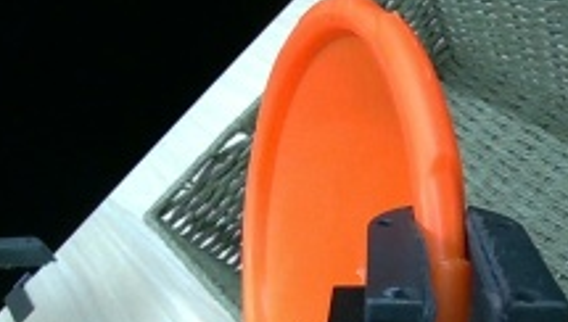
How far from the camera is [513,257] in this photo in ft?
0.258

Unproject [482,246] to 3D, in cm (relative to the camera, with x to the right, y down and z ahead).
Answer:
(3.1, 1.3, 8.5)

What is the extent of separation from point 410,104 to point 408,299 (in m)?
0.041

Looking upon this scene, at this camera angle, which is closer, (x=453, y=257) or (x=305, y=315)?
(x=453, y=257)

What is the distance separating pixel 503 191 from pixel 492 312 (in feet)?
1.078

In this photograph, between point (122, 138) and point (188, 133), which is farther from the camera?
point (122, 138)

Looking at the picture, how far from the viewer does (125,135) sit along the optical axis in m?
0.947

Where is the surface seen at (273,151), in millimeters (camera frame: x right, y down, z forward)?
(-3, -3, 237)

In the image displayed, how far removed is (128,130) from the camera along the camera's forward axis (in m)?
0.949

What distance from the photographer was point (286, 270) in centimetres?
23.7

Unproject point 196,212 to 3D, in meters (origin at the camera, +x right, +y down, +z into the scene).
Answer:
(-0.055, 0.034, 0.389)

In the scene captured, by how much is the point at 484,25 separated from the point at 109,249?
39.7 centimetres

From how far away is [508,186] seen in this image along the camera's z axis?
37.8cm

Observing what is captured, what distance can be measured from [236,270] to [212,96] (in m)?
0.247

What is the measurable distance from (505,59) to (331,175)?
0.260 m

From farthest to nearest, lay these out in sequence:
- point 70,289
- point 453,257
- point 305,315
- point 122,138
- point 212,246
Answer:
point 122,138, point 70,289, point 212,246, point 305,315, point 453,257

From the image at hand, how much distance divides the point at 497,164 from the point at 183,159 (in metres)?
0.317

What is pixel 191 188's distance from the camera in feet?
1.245

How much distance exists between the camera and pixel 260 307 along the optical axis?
246 mm

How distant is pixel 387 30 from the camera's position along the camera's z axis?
0.386ft

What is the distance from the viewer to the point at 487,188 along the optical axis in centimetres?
38.5

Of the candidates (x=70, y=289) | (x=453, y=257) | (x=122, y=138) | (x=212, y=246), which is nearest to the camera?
(x=453, y=257)
